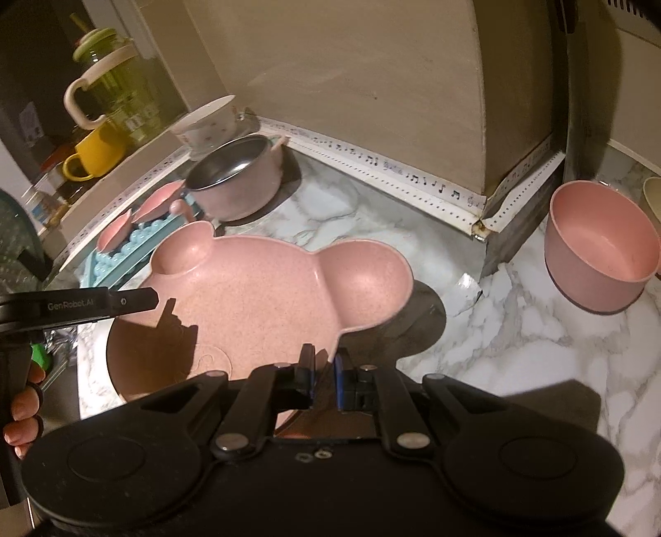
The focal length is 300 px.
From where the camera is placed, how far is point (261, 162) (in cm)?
33.9

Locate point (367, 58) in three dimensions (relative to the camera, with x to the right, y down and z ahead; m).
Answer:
(0.032, -0.161, 0.180)

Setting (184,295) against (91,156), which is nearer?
(184,295)

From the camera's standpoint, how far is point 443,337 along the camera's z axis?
0.217 m

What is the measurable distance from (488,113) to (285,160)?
30.1 cm

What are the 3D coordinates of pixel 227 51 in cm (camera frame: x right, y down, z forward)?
(-13.9, -33.2, 34.2)

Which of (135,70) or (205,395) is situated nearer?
(205,395)

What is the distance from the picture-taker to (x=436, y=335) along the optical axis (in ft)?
0.718

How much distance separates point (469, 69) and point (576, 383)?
0.711 feet

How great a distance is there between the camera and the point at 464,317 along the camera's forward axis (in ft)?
0.721

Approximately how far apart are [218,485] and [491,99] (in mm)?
207

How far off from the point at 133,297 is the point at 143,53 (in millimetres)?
468

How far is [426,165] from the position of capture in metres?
0.219

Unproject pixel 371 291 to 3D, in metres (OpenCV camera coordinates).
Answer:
(0.027, 0.006, 0.178)

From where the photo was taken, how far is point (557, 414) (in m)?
0.150

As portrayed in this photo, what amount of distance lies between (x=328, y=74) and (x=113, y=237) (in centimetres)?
39.5

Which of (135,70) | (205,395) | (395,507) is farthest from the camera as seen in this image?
(135,70)

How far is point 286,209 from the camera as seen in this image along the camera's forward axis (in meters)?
0.373

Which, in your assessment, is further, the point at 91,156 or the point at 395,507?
the point at 91,156

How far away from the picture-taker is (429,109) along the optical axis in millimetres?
174

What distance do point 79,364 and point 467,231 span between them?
19.63 inches

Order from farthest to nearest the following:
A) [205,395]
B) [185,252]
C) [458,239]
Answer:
[185,252] → [458,239] → [205,395]

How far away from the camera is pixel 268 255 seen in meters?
0.213
